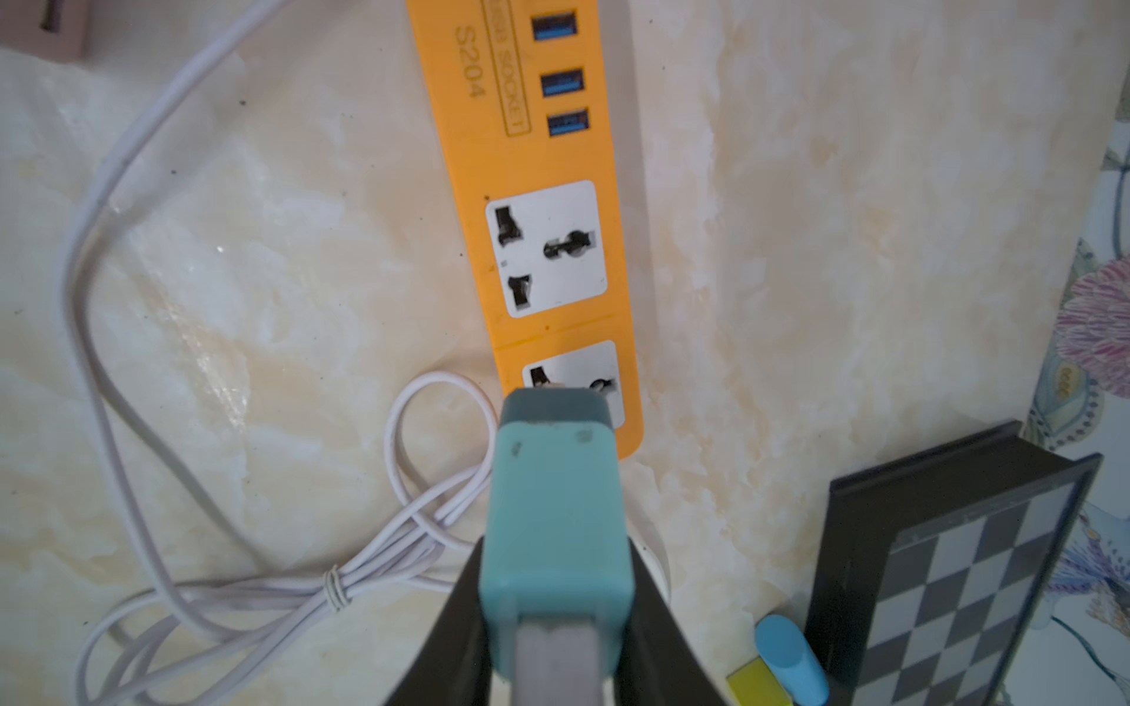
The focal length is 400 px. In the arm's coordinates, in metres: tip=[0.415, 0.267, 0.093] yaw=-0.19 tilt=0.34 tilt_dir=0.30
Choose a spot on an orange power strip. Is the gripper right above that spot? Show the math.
Orange power strip: at (512, 60)
Going straight down, the gripper lands at: (500, 413)
Offset right in the image ≈ 0.002 m
Offset up in the image ≈ 0.111 m
Image right, in the arm's axes = (cos(yaw), sin(yaw)) = (cos(-0.19), sin(-0.19)) = (0.982, -0.189)
Image up, in the arm's axes = (-sin(yaw), cos(yaw)) = (0.189, 0.982)
Move = offset right × image right + offset up × image up = 0.002 × (0.982, -0.189) + 0.111 × (0.189, 0.982) = (0.023, 0.109) m
Goal = tip + move = (0.415, 0.267) + (0.023, 0.109) = (0.438, 0.376) m
Distance to move = √(0.023² + 0.109²) = 0.111 m
Lined up (within 0.02 m)? 0.111 ≥ 0.02, so no
